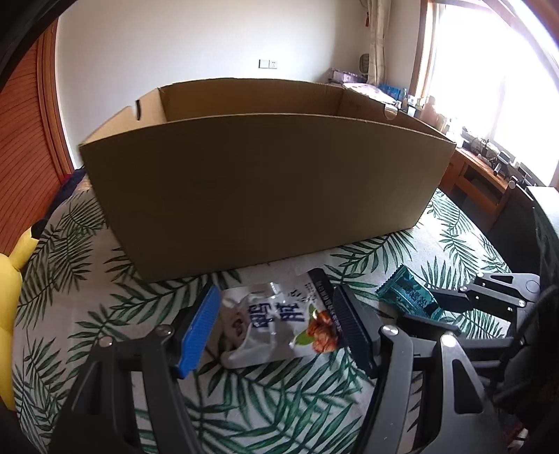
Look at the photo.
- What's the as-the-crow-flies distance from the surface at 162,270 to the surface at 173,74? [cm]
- 183.2 centimetres
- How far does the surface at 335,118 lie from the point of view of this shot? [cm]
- 9.8 centimetres
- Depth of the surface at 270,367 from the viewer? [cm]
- 11.7 centimetres
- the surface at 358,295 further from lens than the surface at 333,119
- yes
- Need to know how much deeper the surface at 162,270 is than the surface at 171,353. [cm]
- 8.0 centimetres
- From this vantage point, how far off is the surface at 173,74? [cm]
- 121.7 centimetres
